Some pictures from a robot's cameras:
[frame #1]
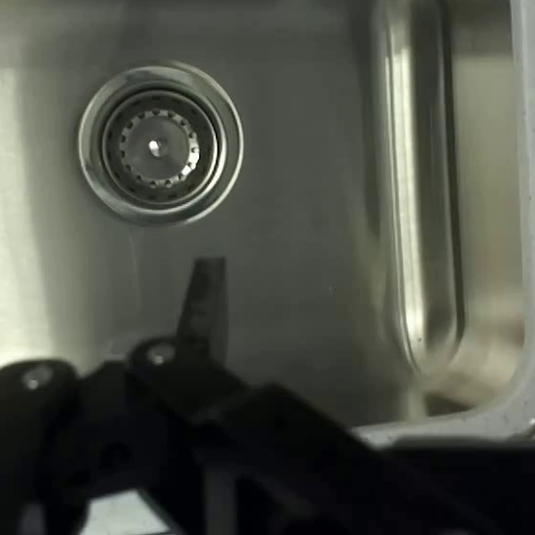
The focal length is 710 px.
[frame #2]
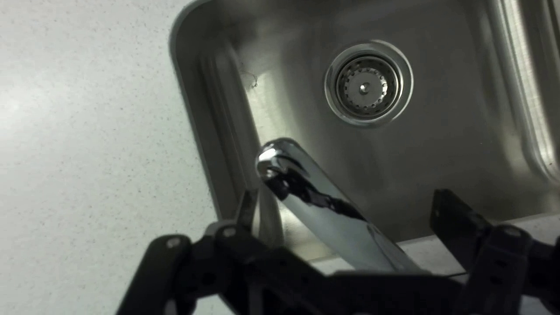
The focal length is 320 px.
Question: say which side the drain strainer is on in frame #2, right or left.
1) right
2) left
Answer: 1

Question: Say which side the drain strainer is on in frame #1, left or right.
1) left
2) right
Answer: 1

